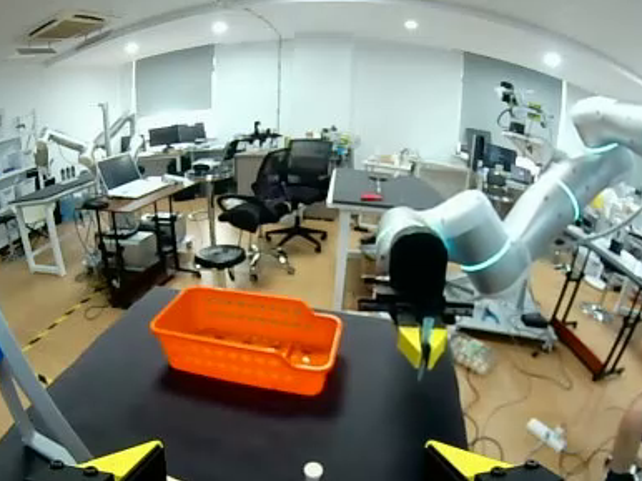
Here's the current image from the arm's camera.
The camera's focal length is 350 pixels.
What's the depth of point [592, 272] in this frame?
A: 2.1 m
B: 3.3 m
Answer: B: 3.3 m
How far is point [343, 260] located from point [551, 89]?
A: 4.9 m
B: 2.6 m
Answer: A: 4.9 m
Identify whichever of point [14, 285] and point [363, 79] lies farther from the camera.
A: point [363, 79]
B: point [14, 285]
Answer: A: point [363, 79]
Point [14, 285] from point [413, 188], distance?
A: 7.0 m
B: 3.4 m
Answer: B: 3.4 m
